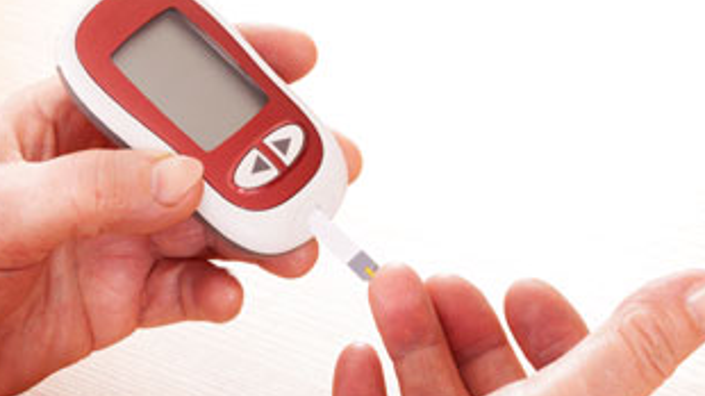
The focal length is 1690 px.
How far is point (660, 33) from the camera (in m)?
0.551
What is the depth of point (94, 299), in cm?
48.6
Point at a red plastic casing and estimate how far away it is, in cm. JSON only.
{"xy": [130, 99], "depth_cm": 46.3}
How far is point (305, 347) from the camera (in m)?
0.482
